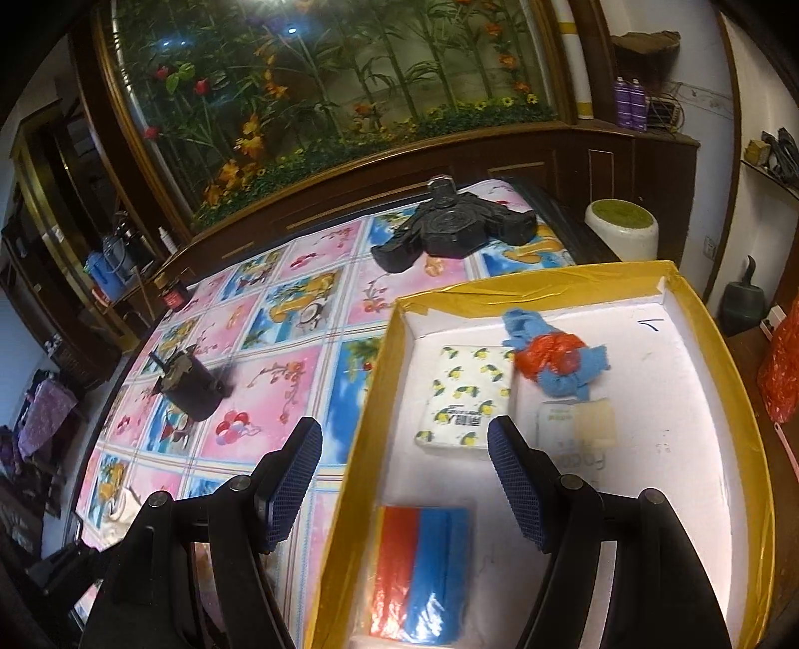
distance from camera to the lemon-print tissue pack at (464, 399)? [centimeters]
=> That's 17.8 cm.
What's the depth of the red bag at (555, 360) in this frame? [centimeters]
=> 16.9 cm from the camera.
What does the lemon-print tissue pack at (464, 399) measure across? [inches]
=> Approximately 1.9 in.
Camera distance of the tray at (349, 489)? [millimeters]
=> The tray at (349, 489) sits about 153 mm away.
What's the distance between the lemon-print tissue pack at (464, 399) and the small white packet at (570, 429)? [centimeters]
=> Somewhere around 6.5 cm.
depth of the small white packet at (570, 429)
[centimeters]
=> I'd say 14.6 cm.
